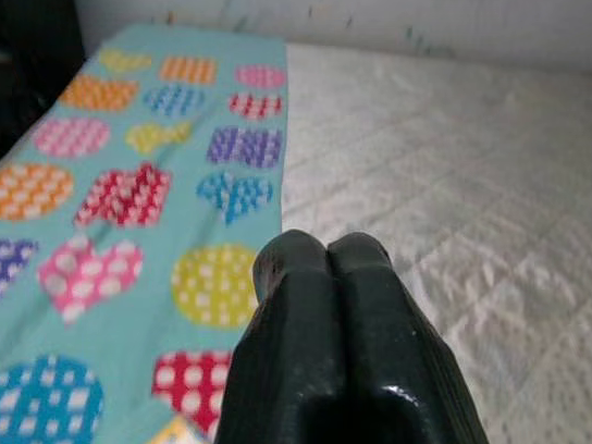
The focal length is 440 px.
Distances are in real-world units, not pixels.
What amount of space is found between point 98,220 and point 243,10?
895mm

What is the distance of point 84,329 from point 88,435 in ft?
0.402

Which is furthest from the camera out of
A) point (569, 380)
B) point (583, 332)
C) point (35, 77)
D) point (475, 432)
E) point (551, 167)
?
point (35, 77)

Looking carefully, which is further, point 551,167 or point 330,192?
point 551,167

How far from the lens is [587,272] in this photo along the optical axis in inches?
25.22

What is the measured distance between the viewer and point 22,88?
3.368 feet

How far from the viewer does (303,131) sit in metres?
0.885

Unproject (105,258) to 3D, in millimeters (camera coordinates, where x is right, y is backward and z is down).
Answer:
(-242, -557, 47)

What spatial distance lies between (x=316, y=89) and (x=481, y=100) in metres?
0.419

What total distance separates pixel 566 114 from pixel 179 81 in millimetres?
927

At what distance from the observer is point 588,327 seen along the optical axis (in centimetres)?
55.9

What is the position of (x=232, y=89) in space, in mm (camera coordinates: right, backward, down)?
(-141, -985, -291)

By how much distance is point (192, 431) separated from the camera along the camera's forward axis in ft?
1.303

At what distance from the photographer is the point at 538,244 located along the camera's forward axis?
0.682 metres

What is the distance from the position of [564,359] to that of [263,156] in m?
0.538

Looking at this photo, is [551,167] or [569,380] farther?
[551,167]

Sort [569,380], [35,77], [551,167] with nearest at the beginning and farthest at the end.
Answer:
[569,380], [551,167], [35,77]

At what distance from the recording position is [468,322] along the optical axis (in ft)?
1.793

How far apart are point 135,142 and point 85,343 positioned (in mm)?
417

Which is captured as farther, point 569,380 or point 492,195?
point 492,195

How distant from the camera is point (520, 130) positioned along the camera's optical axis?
0.999m

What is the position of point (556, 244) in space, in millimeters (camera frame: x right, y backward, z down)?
(402, -686, 35)

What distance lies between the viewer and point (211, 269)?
564 millimetres
